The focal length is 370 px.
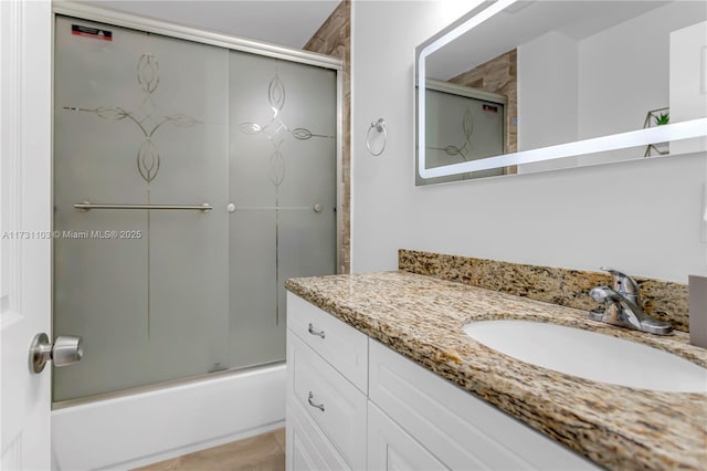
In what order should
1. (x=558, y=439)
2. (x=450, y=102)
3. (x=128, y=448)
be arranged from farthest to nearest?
1. (x=128, y=448)
2. (x=450, y=102)
3. (x=558, y=439)

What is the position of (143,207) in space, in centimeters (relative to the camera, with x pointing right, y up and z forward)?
(-99, 13, 172)

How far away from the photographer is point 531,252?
105 centimetres

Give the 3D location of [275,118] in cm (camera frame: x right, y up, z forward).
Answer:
(-43, 64, 202)

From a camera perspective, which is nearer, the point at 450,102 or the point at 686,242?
the point at 686,242

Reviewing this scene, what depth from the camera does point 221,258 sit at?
1.90m

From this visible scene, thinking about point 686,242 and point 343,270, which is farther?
point 343,270

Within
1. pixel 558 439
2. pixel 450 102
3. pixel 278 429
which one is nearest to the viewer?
pixel 558 439

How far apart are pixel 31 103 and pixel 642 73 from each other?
1.15 m

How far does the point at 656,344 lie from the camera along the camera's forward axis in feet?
2.18

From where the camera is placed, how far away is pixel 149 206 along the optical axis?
1737mm

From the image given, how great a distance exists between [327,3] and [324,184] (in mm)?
1076

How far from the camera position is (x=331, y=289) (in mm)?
1123

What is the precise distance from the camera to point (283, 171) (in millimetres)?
2047

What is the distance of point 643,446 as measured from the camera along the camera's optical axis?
13.5 inches

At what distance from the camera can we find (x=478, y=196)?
1231mm

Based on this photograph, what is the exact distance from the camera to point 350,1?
2.06m

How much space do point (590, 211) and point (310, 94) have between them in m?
1.65

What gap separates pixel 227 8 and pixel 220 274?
5.19 ft

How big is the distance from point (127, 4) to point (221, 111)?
0.97 metres

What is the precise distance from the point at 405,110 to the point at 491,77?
477 mm

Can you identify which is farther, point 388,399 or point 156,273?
point 156,273

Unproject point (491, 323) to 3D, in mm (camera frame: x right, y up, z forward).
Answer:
(321, -205, 854)
